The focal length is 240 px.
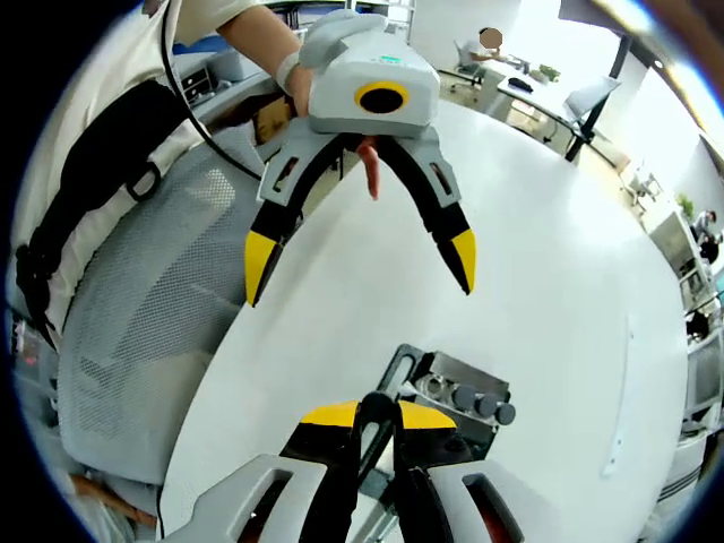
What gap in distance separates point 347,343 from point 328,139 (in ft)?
0.613

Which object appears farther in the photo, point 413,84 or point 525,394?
point 525,394

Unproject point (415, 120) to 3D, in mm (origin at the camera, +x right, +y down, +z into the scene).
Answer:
(24, -92, 109)

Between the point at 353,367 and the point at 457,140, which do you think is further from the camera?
the point at 457,140

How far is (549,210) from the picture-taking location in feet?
1.136

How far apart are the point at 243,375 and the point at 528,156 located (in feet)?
2.263

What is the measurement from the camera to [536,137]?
1859 millimetres

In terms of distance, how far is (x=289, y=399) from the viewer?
0.212 m

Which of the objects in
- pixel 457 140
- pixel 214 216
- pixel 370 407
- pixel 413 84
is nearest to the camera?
pixel 413 84

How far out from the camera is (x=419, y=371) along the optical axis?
0.213m

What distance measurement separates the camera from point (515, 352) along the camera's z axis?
0.239m

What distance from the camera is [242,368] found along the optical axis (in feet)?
0.727

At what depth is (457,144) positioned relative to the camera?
0.406 metres

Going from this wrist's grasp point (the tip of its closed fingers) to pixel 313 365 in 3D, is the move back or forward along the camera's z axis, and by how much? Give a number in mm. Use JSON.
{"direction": "forward", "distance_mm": 103}

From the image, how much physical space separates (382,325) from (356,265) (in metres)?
0.077

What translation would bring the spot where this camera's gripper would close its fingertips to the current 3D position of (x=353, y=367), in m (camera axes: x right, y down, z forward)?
(-0.023, 0.018, 0.105)

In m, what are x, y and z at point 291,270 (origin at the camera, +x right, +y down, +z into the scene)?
(-0.095, -0.019, 0.271)

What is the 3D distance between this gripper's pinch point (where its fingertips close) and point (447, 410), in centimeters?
8.6

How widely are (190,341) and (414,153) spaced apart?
1.031 ft

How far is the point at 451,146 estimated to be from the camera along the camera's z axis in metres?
0.400

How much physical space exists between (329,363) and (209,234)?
207 mm

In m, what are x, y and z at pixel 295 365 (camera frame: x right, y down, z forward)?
(-0.078, 0.081, 0.227)

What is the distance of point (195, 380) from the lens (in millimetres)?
233

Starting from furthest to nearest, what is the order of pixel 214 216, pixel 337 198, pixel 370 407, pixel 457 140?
pixel 457 140 > pixel 337 198 > pixel 214 216 > pixel 370 407

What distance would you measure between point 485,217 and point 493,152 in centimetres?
22.6

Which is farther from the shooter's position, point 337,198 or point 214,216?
point 337,198

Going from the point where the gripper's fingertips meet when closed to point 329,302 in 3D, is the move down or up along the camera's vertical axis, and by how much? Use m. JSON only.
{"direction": "up", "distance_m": 0.045}
